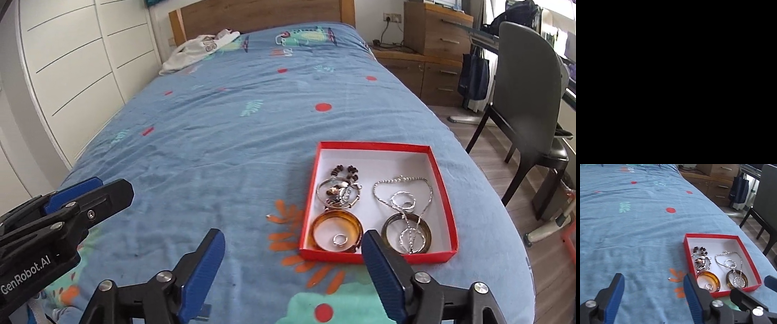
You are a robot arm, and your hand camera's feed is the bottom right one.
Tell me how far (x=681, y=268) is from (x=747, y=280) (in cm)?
20.7

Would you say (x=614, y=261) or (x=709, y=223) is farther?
(x=709, y=223)

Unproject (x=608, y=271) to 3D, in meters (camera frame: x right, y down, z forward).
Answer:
(-0.172, 0.070, 0.323)

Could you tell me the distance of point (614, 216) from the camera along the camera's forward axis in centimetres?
49.5

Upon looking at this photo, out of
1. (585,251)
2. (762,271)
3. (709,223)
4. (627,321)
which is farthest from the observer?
(709,223)

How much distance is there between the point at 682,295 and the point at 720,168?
1.76 metres

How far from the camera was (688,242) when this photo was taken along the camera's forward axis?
419mm

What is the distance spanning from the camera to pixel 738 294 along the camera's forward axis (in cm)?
14.6

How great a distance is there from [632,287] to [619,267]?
6.6 centimetres

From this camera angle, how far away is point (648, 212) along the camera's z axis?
0.56 metres

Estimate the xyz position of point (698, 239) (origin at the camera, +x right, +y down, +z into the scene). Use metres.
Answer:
(0.066, -0.014, 0.466)

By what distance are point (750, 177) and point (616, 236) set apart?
6.186 ft

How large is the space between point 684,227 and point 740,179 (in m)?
1.43

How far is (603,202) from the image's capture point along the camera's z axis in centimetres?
56.0

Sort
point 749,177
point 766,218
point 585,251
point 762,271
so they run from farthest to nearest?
point 749,177 > point 766,218 > point 762,271 > point 585,251

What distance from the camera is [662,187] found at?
0.83 metres

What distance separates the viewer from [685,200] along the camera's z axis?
0.73m

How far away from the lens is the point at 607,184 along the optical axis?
0.73m

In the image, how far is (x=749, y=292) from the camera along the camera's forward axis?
362 mm

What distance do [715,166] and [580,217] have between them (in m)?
1.66

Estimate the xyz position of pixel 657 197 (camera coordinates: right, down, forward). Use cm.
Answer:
(-10.5, -23.5, 69.5)

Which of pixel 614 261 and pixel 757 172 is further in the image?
pixel 757 172

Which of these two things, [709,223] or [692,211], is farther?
[692,211]
